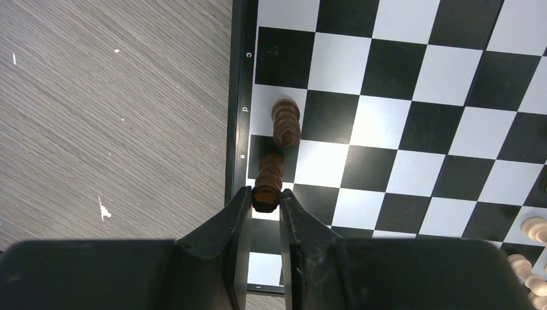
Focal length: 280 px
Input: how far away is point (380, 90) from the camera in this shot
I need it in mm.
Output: Approximately 164 millimeters
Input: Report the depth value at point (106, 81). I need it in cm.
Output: Approximately 18.4 centimeters
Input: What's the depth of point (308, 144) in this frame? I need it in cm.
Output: Approximately 17.9 centimeters
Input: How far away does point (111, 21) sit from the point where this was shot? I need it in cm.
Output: Approximately 17.0 centimeters
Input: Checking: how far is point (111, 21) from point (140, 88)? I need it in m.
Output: Approximately 0.042 meters
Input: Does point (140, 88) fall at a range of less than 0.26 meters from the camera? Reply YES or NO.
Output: YES
